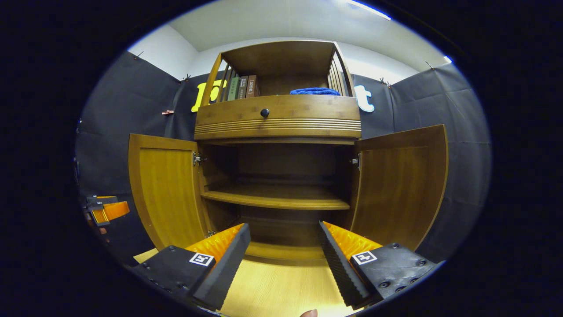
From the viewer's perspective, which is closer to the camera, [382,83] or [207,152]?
[207,152]

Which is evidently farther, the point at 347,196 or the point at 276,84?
the point at 276,84

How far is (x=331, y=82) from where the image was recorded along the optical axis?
2.093 ft

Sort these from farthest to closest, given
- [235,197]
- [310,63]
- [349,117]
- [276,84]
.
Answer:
[276,84], [310,63], [235,197], [349,117]

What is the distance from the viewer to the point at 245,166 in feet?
2.656

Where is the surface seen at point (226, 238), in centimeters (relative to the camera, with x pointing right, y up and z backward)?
(-5.2, -8.0, -10.5)

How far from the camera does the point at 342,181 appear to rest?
1.743ft

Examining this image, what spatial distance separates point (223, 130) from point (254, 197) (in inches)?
11.14

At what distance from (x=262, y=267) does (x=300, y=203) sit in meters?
0.391

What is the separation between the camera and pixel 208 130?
416mm

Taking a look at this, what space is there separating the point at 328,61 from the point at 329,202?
31.03 inches

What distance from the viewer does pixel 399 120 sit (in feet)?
2.645

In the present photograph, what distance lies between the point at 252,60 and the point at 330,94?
0.515 m

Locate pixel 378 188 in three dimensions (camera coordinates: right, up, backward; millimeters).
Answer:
(213, -66, -253)

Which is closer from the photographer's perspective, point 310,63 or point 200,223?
point 200,223

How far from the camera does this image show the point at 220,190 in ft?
1.825

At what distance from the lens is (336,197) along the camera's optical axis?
48.6 centimetres

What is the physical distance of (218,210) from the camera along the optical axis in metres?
0.581

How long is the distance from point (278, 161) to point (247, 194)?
329 mm

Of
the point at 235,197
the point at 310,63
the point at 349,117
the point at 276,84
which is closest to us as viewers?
the point at 349,117

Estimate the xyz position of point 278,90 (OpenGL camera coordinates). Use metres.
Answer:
(-0.026, 0.489, -0.754)

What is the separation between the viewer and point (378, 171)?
0.261 m

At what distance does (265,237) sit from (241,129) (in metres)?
0.565
